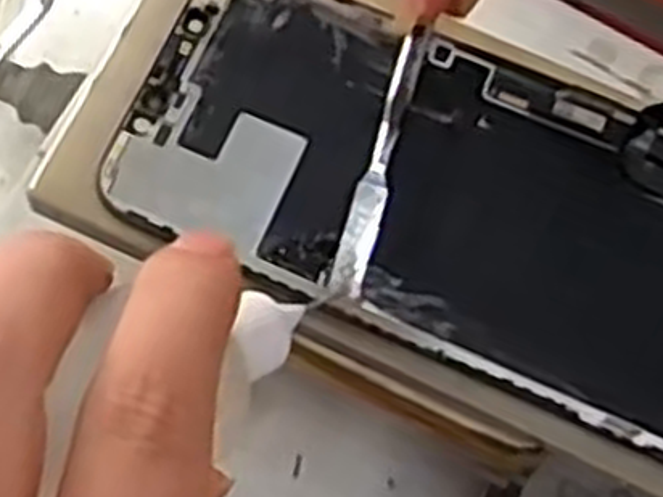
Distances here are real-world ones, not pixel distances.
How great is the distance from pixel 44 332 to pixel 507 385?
0.334ft

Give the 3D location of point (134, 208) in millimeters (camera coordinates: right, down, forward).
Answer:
(-40, -8, 234)

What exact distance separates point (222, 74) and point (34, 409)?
4.30 inches

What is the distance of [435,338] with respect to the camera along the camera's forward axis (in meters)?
0.235

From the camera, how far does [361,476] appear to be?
29.2 cm

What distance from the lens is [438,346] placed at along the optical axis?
0.235 m

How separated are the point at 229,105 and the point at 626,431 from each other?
0.101m

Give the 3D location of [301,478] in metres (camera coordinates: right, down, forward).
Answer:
(-0.008, 0.056, 0.289)

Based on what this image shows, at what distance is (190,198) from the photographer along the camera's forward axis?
23.8cm

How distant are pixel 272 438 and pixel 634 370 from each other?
91 mm

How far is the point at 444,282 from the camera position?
0.787 feet

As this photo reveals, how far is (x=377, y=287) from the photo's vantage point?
23.7cm

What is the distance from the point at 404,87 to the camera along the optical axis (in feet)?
0.828

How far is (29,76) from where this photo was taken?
379 millimetres

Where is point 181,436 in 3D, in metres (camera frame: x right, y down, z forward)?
(-0.021, 0.026, 0.164)

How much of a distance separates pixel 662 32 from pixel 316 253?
261 millimetres

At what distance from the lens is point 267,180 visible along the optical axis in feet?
0.796
